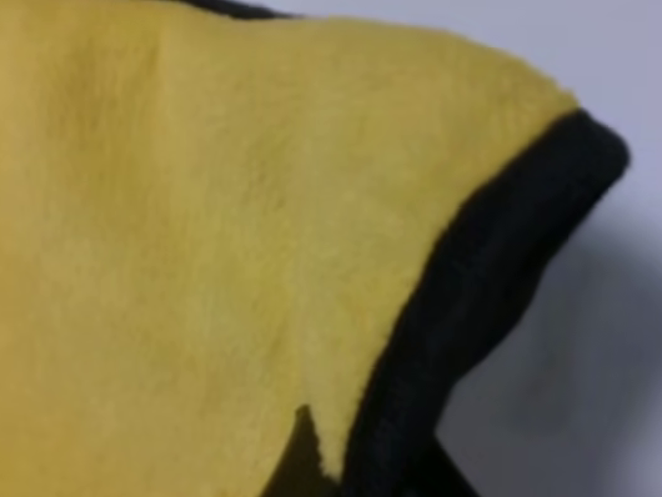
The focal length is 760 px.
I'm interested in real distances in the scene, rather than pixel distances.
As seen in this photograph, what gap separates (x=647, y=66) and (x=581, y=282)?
50mm

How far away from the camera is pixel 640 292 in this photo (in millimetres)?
165

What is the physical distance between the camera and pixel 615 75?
6.70 inches

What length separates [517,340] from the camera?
168 millimetres

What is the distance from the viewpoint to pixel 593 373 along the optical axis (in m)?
0.164

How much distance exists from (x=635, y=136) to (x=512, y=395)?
0.206 ft

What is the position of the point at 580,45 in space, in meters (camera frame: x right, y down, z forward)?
(0.055, -0.045, 0.172)

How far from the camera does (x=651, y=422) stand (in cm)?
16.1

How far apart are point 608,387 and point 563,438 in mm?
15

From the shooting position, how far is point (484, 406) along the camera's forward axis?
0.549 feet

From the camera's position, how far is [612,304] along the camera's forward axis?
0.542 ft

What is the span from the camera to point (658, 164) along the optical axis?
167mm

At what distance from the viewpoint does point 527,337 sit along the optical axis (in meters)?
0.167

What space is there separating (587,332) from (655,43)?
66mm

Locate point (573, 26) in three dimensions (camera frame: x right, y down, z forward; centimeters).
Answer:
(5.4, -4.9, 17.3)

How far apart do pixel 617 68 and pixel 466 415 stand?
8.4 cm

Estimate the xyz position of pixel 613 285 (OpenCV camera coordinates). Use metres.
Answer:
(0.061, 0.008, 0.166)

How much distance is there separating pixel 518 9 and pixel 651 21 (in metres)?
0.029
